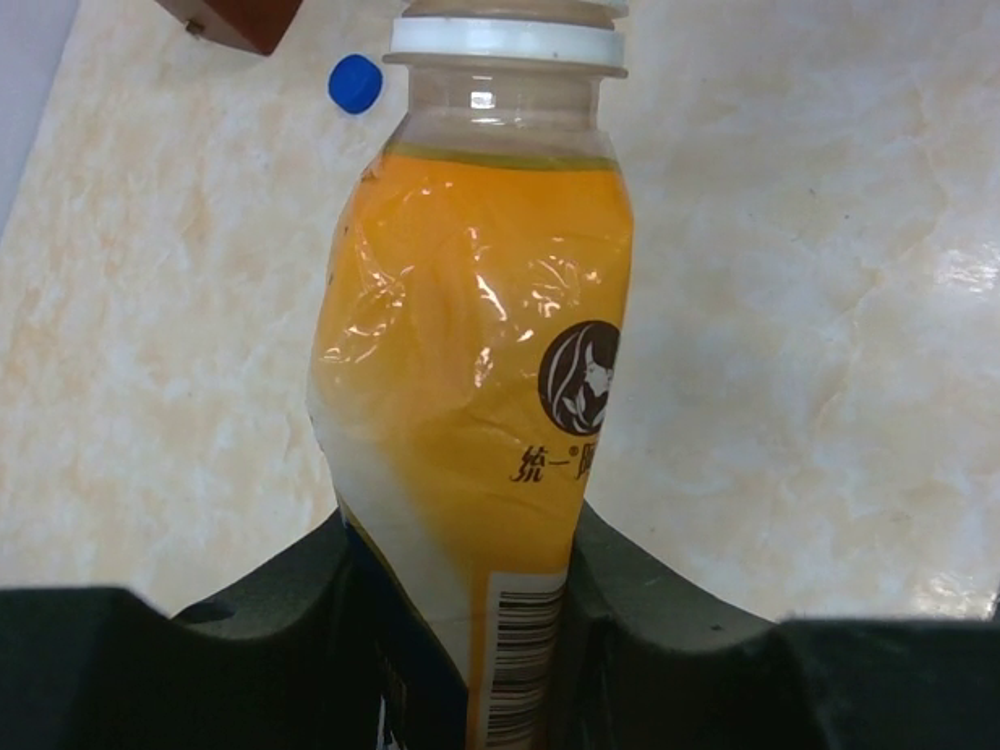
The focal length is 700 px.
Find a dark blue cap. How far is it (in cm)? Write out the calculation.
Position in the image: (355, 80)
Endpoints: (340, 105), (370, 61)
Span in pixels = √((370 − 340)² + (105 − 61)²) = 53 px
Actual span ≈ 2.9 cm
Distance from the camera = focal length × actual span ÷ span in pixels = 700 × 2.9 ÷ 53 = 38.3 cm
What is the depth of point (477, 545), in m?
0.084
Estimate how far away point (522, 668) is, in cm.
9.3
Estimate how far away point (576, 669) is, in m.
0.078
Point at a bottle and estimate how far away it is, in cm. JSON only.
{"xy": [480, 258], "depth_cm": 7.8}
